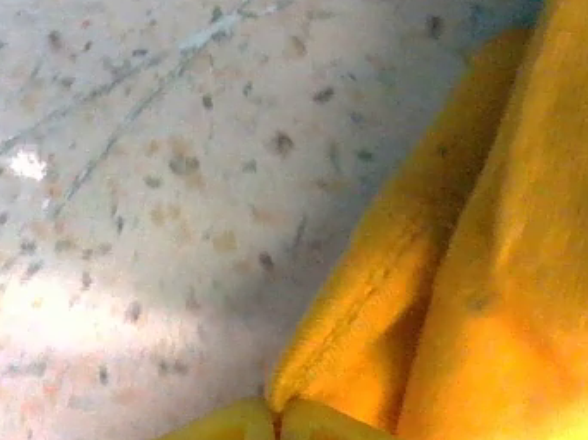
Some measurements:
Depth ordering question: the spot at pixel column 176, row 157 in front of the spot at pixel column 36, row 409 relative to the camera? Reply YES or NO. YES
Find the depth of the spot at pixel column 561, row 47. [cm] 7.7
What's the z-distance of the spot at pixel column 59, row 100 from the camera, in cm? 8.8
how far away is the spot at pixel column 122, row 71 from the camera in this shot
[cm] 8.7
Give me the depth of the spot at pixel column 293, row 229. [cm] 10.2
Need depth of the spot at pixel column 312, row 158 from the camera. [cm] 9.6
